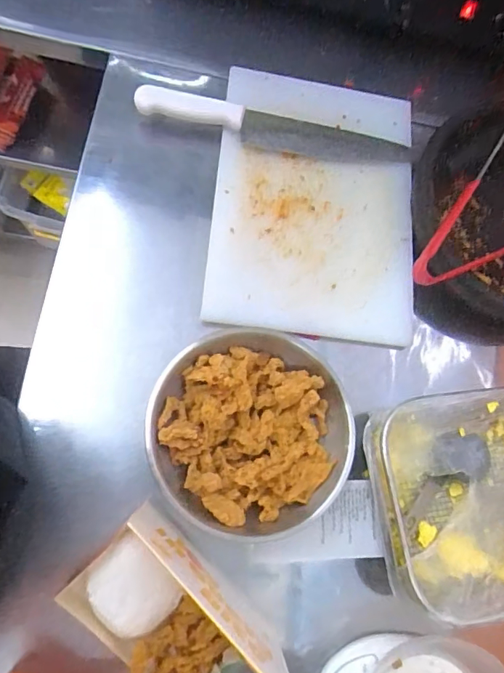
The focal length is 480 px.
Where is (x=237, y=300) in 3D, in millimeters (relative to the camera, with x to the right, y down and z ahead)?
(-16, -41, 550)

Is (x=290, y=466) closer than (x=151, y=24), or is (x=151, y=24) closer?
(x=290, y=466)

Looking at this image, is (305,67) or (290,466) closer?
(290,466)

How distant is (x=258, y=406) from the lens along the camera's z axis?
0.493m

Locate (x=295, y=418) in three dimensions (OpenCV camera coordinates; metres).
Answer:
(0.044, 0.082, 0.481)

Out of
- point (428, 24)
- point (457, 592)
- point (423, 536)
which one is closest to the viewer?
point (457, 592)

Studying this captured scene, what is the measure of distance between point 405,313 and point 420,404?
13.1 cm

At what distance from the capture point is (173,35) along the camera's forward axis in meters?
0.744

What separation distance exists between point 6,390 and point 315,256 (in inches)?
14.35

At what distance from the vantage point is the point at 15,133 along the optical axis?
92.3 cm

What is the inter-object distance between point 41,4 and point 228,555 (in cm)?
79.7

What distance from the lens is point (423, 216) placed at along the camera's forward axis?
0.593 m

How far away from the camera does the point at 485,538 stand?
500 millimetres

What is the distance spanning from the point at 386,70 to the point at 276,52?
0.173 m

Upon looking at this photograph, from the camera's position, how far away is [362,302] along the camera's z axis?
1.871 feet

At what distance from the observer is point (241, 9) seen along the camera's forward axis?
72.0cm

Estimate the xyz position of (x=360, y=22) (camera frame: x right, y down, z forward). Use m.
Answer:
(0.151, -0.436, 0.669)

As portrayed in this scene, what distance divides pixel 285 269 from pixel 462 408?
0.816ft

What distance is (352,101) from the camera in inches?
24.66

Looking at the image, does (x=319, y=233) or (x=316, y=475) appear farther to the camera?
(x=319, y=233)

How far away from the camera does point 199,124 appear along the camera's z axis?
60.4 cm

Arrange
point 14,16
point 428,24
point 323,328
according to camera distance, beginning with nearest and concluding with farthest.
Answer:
1. point 323,328
2. point 428,24
3. point 14,16

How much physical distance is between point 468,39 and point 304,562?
0.708 meters
